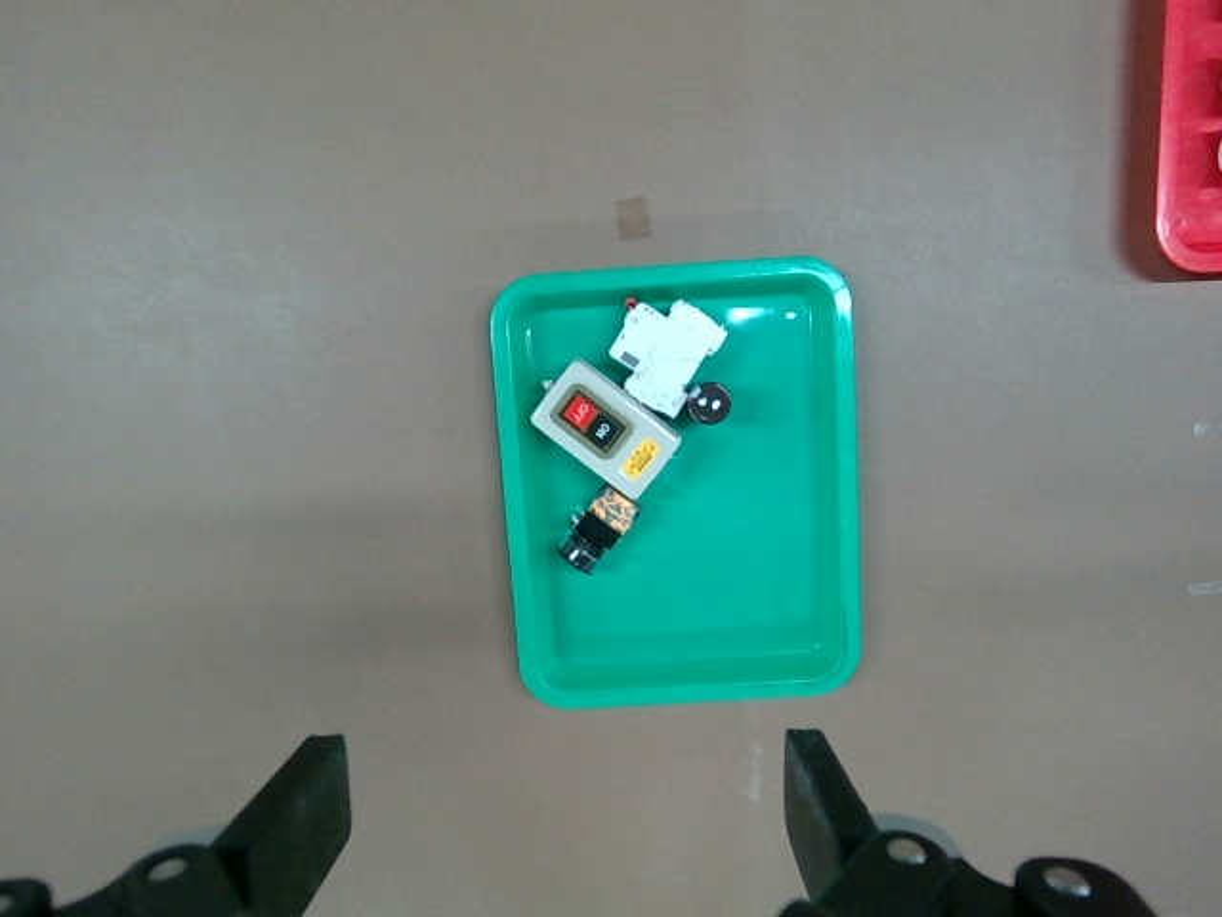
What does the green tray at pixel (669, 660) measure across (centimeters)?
26.4 cm
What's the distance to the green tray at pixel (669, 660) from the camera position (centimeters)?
59.7 cm
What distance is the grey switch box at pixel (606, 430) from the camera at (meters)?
0.525 m
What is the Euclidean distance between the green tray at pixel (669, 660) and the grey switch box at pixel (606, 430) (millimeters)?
201 mm
